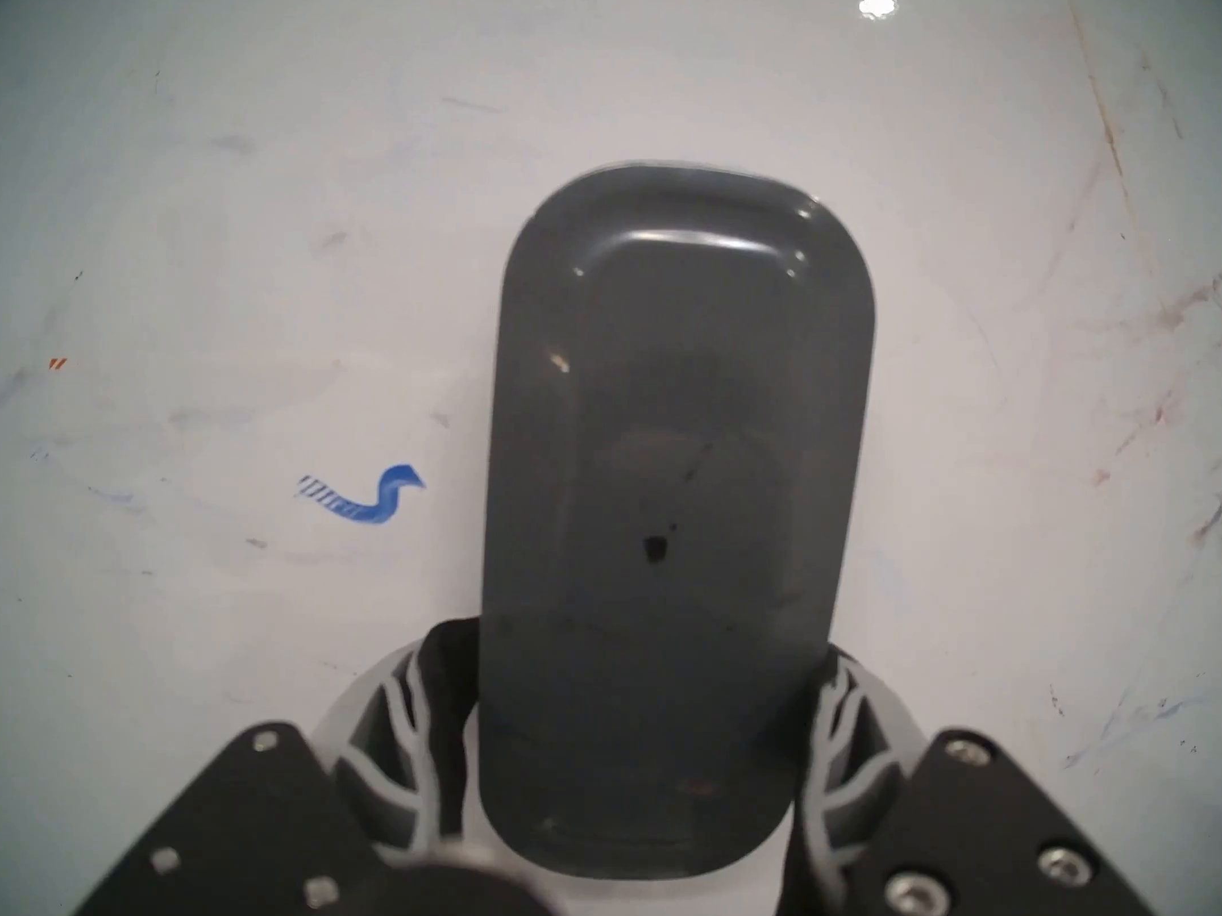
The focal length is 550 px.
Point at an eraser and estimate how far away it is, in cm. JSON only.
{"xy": [673, 506], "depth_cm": 9.2}
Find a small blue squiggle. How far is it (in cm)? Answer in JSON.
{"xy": [367, 502], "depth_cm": 10.2}
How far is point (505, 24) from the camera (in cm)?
8.8
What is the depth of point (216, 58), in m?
0.082
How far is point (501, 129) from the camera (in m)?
0.092
